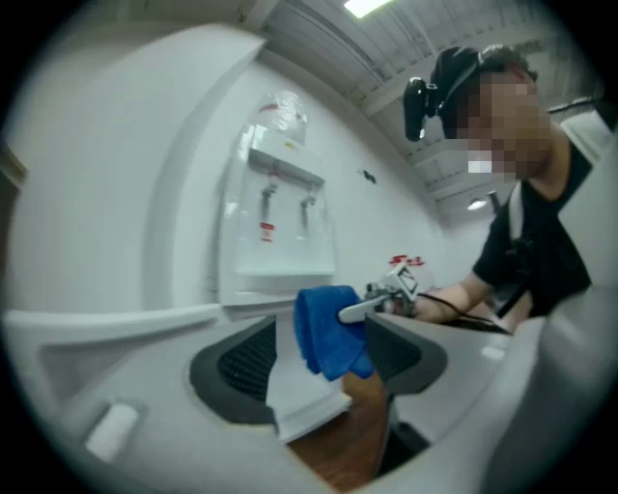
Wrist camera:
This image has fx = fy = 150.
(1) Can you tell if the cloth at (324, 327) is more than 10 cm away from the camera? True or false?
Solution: True.
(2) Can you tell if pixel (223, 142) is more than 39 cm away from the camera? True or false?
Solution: True.
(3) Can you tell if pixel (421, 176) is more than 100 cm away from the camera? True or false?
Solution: True.
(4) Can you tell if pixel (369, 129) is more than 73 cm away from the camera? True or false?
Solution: True.
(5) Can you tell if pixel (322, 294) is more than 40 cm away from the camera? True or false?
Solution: False.
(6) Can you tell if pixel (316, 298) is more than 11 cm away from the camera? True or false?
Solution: True.
